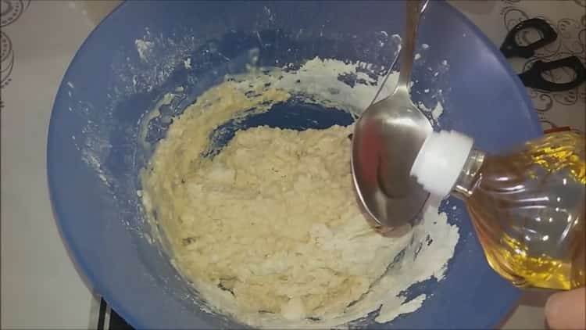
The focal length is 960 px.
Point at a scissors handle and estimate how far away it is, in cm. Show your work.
Position in the image: (530, 48)
Edge pixels: (501, 52), (552, 27)
Size in pixels = sqrt((552 - 501)^2 + (52 - 27)^2) = 57 px
Real size ≈ 4.1 cm
Distance from the camera = focal length * real size / size in pixels = 960 * 4.1 / 57 = 69.1 cm
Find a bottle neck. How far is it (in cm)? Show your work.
Position in the image: (469, 175)
Edge pixels: (459, 198), (480, 150)
Size in pixels = sqrt((480 - 459)^2 + (198 - 150)^2) = 52 px
Real size ≈ 2.9 cm
Distance from the camera = focal length * real size / size in pixels = 960 * 2.9 / 52 = 53.5 cm
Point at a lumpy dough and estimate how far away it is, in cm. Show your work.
Position in the image: (264, 213)
Edge pixels: (168, 131), (360, 295)
Size in pixels = sqrt((360 - 168)^2 + (295 - 131)^2) = 253 px
Real size ≈ 17.3 cm
Distance from the camera = focal length * real size / size in pixels = 960 * 17.3 / 253 = 65.6 cm
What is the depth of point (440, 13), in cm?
61.4
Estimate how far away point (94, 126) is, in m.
0.603
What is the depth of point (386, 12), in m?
0.629
